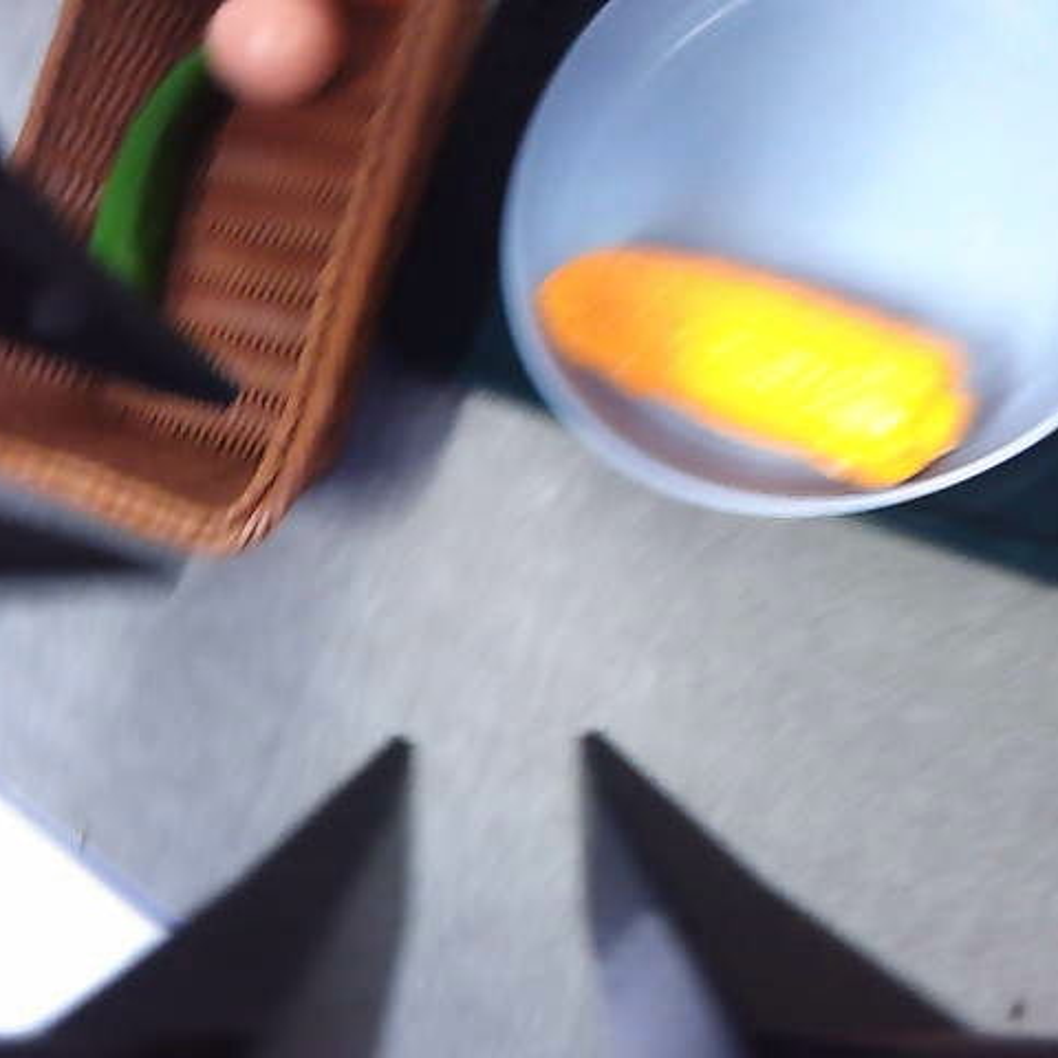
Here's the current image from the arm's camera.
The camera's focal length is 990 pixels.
Input: Sweeping a ruler's edge top-to-bottom across the picture, which object does it meet first, the egg seen at (x=276, y=54) or the corn?
(A) the egg (B) the corn
Output: A
Input: If paper is unrolled rightward across the image from beyond both, which of the egg seen at (x=276, y=54) or the corn vanishes under it first?
(A) the corn (B) the egg
Output: B
Input: If the left and right halves of the photo were swapped, would the egg seen at (x=276, y=54) end up in the left half?
(A) no (B) yes
Output: A
Input: If the robot kept only the left half of the image, would the corn still be visible?
(A) no (B) yes
Output: A
